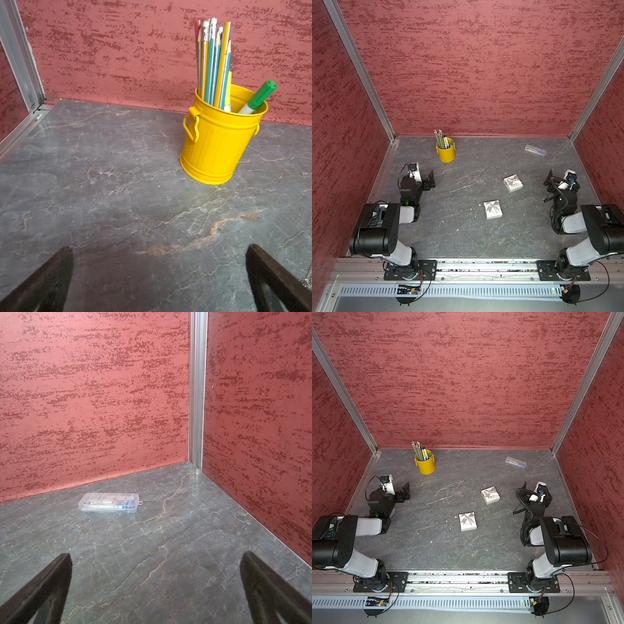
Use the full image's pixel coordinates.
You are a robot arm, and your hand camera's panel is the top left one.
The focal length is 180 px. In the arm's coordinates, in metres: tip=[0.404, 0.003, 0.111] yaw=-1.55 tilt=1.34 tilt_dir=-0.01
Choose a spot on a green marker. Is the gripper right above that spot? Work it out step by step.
Green marker: at (263, 94)
Spot straight below the gripper: (146, 305)
Offset right in the image: about 0.128 m
Offset up in the image: about 0.173 m
Image right, in the arm's axes = (cos(yaw), sin(yaw)) = (cos(-1.55), sin(-1.55)) = (0.021, -1.000)
Image up, in the arm's axes = (-sin(yaw), cos(yaw)) = (1.000, 0.021)
Move = offset right * image right + offset up * image up = 0.128 * (0.021, -1.000) + 0.173 * (1.000, 0.021) = (0.176, -0.124) m
Target = tip + move = (0.404, 0.003) + (0.176, -0.124) = (0.580, -0.121) m
Distance to move = sqrt(0.176^2 + (-0.124)^2) = 0.215 m
Lined up (within 0.02 m)? 0.215 >= 0.02, so no
